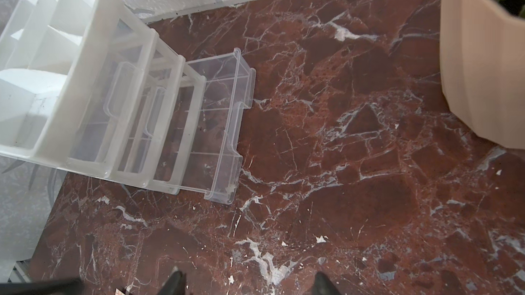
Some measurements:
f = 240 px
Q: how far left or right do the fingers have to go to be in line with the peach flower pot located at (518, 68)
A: 6.5 in right.
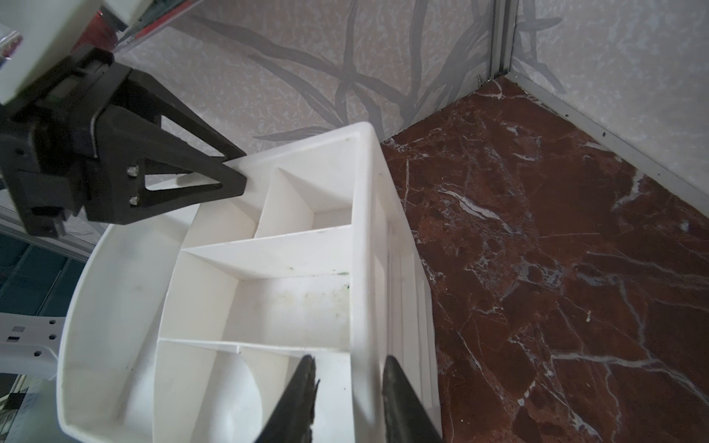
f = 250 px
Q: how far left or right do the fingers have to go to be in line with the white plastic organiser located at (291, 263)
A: 1.5 in left.
